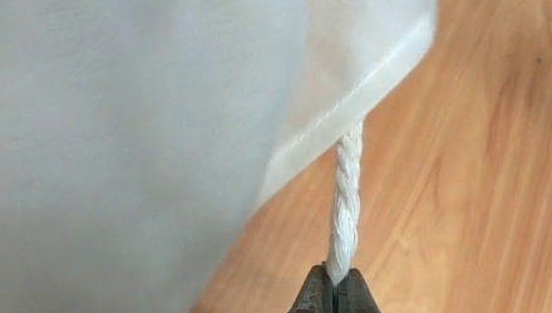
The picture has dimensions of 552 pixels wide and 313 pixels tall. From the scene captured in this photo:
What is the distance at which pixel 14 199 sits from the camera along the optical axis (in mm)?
192

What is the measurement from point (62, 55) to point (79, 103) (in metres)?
0.018

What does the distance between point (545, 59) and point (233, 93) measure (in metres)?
0.197

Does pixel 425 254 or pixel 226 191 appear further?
pixel 425 254

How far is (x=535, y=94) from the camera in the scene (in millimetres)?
294

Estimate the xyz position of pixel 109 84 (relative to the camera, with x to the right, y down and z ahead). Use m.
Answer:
(-0.059, -0.025, 0.210)

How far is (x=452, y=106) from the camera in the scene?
10.79 inches

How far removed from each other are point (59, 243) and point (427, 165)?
6.42 inches

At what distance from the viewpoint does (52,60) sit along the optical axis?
8.07 inches

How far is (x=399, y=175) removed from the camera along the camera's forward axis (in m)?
0.252

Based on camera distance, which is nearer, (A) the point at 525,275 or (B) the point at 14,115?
(B) the point at 14,115

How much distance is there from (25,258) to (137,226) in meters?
0.038

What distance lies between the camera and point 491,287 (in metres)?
0.249

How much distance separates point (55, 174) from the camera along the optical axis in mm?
199

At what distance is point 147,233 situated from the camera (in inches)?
8.18

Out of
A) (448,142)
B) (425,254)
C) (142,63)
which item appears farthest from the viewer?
(448,142)

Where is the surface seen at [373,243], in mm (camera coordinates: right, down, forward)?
(44, 39, 237)
